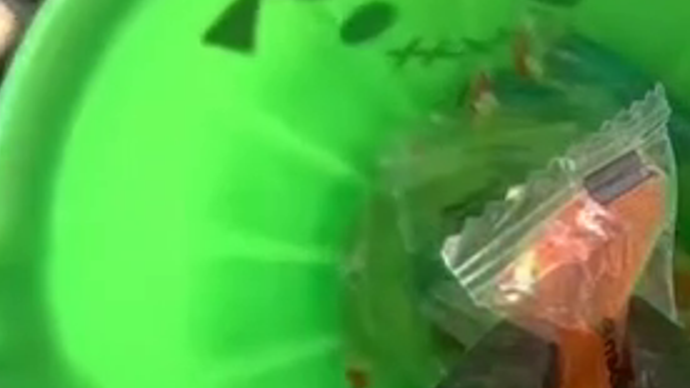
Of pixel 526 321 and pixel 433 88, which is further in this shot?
pixel 433 88

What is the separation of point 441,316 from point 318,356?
0.115 ft

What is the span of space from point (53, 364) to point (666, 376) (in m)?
0.114

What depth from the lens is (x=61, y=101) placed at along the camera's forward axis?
158mm

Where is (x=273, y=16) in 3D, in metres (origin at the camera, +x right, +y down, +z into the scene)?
(-0.015, -0.039, 0.184)

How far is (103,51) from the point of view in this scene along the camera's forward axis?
16.1 centimetres

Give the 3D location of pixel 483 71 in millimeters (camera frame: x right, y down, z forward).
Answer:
(38, -34, 221)

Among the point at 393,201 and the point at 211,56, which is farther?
the point at 393,201

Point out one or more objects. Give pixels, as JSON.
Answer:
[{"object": "candy", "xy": [568, 244]}]

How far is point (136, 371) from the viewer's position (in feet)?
0.546

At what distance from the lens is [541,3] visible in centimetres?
19.3

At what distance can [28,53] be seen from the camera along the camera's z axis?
0.156 m

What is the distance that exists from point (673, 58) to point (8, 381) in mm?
145

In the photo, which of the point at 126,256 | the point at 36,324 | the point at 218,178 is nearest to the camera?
the point at 36,324

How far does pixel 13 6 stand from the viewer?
282mm

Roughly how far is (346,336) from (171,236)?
0.213 ft

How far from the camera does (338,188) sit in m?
0.243

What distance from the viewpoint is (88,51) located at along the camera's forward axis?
159 millimetres
